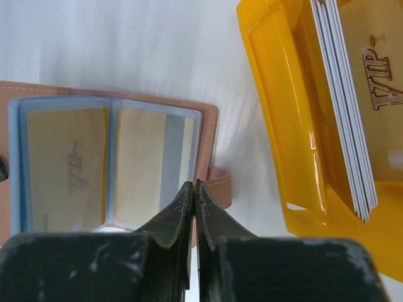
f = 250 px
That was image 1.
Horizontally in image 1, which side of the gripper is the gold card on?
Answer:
right
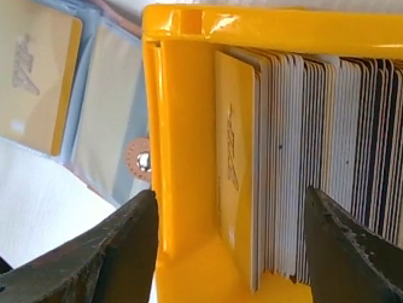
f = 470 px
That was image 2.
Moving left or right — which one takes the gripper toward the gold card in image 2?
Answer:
left
